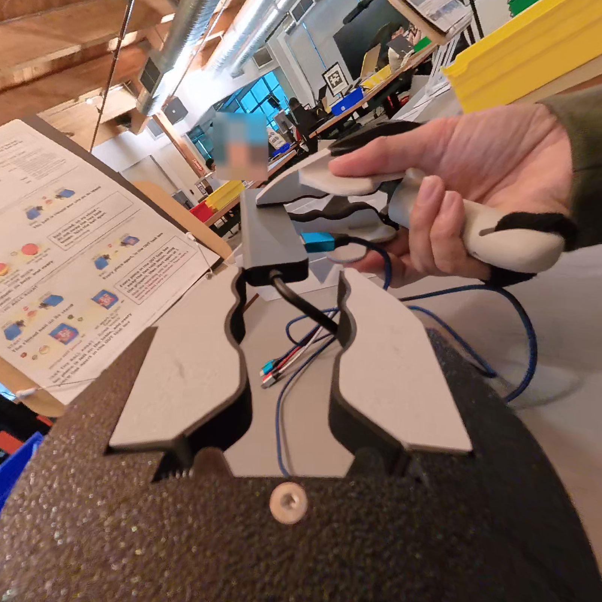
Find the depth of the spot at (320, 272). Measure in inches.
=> 17.1 inches
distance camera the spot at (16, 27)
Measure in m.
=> 3.152 metres
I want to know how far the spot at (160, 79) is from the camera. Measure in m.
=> 4.579 metres
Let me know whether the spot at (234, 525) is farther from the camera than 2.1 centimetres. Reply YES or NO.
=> YES
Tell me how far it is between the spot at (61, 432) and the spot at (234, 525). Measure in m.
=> 0.043 metres
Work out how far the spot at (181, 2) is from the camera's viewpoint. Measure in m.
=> 3.686 metres
